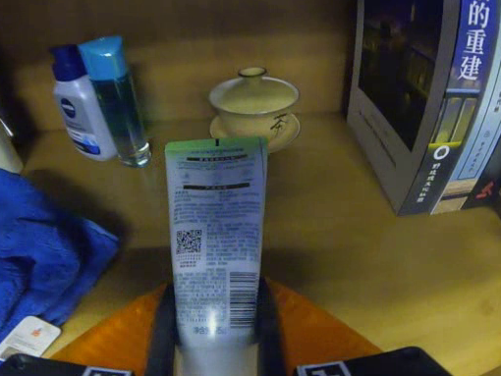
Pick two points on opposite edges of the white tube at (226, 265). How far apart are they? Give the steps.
Actual span: about 3.6 cm
Edges: (173, 269), (260, 264)
Span in the image = sqrt((260 - 173)^2 + (269 - 264)^2) = 87 px
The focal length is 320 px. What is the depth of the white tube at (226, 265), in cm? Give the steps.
Depth = focal length * actual span / span in the image = 320 * 3.6 / 87 = 13.2 cm
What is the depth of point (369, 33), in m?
0.264
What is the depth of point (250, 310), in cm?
11.7
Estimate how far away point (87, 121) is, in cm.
30.4
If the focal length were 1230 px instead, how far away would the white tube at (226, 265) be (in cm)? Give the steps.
Depth = focal length * actual span / span in the image = 1230 * 3.6 / 87 = 50.9 cm
